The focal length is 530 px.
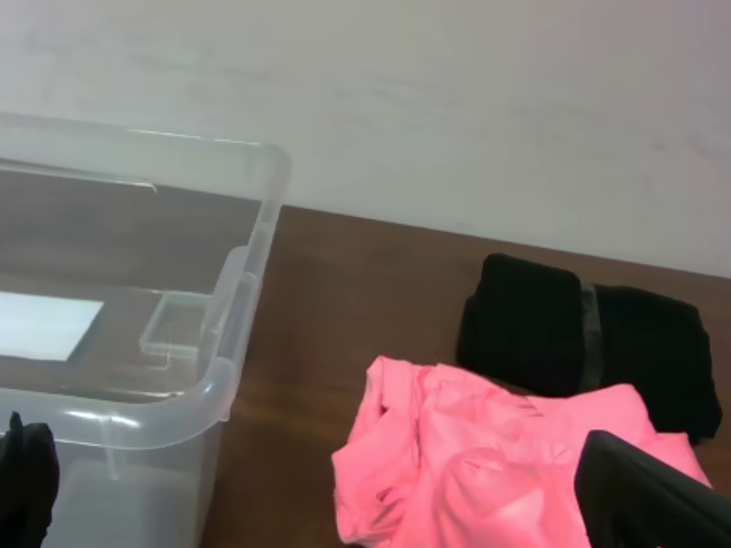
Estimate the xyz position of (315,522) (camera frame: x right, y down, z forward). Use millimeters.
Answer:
(-26, 129, 269)

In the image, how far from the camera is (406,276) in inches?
20.17

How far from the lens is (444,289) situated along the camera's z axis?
50.5 centimetres

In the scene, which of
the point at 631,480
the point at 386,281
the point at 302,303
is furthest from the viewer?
the point at 386,281

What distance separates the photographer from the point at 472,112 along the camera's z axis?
55.4cm

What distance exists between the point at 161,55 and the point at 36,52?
5.79 inches

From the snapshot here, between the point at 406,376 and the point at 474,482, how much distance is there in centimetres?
11.4

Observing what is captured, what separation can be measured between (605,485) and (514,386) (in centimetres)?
30.9

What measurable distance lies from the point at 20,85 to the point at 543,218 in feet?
2.015

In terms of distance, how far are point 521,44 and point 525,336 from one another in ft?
0.980

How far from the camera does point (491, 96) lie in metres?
0.548

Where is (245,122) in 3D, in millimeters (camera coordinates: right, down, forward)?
(-133, -167, 570)

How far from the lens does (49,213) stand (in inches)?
14.59

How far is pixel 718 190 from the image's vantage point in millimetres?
587

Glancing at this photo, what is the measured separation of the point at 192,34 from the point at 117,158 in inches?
9.37

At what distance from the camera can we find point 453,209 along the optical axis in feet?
1.998

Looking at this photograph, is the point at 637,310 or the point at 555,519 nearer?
the point at 555,519

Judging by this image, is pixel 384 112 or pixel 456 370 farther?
pixel 384 112

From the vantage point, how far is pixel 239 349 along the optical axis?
0.174 meters

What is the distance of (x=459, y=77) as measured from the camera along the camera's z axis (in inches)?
21.19

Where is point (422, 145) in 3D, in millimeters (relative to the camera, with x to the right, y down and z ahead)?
(59, -138, 573)

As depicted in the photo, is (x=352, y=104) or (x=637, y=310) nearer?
(x=637, y=310)

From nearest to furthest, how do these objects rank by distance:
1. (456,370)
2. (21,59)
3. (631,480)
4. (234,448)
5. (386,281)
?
1. (631,480)
2. (234,448)
3. (456,370)
4. (386,281)
5. (21,59)
